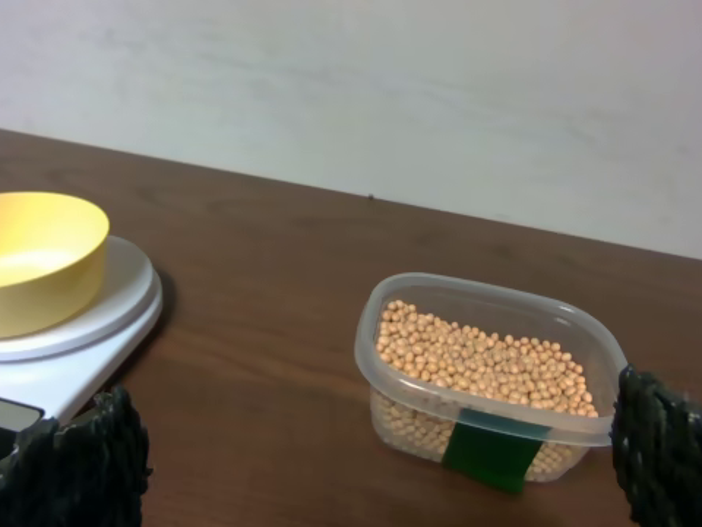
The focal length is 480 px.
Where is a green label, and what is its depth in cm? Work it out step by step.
Pixel: (489, 454)
Opposite edges: (452, 431), (532, 461)
Apparent span = sqrt((532 - 452)**2 + (461 - 431)**2) = 85 px
True span ~ 4.7 cm
Distance from the camera = focal length * true span / apparent span = 480 * 4.7 / 85 = 26.5 cm
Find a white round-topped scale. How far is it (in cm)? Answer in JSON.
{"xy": [125, 297], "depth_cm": 32.6}
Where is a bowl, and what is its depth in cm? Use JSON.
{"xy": [0, 249], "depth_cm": 32.7}
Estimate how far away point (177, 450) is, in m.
0.274
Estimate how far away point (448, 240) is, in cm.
54.7
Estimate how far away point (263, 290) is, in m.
0.419
